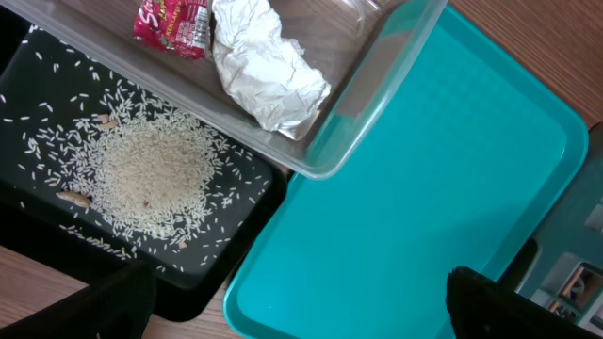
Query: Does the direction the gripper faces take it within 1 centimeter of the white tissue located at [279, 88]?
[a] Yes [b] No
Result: [b]
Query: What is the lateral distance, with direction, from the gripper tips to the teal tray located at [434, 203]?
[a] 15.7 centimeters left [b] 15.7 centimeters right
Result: [b]
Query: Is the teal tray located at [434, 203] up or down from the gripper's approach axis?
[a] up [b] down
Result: [b]
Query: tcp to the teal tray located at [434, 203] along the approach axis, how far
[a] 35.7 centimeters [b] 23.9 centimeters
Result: [b]
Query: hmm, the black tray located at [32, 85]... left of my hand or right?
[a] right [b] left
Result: [b]
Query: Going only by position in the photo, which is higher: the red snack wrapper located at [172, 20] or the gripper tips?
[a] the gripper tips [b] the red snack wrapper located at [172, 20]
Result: [b]
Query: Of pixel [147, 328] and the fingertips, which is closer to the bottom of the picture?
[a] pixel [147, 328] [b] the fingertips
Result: [a]
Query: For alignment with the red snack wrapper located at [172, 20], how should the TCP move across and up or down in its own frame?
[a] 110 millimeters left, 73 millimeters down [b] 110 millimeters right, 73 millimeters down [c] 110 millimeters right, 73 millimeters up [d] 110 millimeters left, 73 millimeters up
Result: [d]
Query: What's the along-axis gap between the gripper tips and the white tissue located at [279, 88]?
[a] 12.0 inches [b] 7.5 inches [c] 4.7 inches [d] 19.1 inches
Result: [b]
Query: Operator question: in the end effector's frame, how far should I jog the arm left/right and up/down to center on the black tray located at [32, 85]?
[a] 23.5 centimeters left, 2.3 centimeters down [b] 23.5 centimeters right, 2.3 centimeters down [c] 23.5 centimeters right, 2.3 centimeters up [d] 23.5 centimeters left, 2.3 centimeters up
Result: [d]
